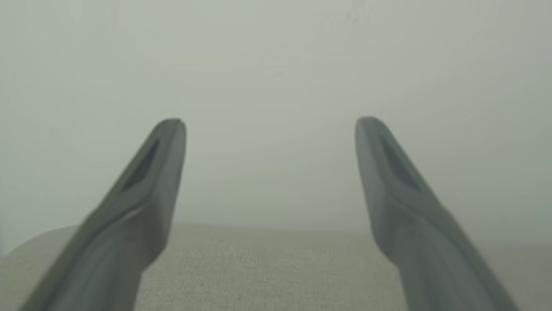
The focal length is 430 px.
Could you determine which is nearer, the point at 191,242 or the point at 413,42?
the point at 191,242

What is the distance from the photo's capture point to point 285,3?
63.0 centimetres

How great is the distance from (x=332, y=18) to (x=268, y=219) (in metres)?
0.353

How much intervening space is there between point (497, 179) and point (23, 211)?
2.722 feet

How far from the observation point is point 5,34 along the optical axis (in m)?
0.686

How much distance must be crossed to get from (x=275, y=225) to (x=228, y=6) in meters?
0.371

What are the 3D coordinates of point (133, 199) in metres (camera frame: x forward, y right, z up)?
(0.083, -0.027, -0.008)

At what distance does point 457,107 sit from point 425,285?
2.137 feet

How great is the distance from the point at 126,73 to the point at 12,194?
32.6 centimetres

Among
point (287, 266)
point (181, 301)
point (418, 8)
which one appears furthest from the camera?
point (418, 8)

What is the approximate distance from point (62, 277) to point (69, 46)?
0.711 metres

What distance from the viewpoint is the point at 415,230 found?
0.075 meters

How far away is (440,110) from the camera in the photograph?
66.5cm

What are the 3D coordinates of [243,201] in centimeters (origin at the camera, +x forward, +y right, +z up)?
(75.2, -5.5, -7.5)

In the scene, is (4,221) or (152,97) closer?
(152,97)

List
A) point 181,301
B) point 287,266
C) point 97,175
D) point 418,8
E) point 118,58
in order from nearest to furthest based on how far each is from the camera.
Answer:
point 181,301 → point 287,266 → point 418,8 → point 118,58 → point 97,175

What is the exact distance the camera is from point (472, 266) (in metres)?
0.068

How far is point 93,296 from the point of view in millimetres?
68

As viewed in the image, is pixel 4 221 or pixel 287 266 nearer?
pixel 287 266

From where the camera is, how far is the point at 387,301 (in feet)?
1.360

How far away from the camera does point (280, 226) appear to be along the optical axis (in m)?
0.757

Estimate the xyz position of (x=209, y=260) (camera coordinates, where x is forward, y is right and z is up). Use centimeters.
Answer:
(48.2, -7.0, -11.1)

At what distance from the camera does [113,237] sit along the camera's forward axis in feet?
0.250
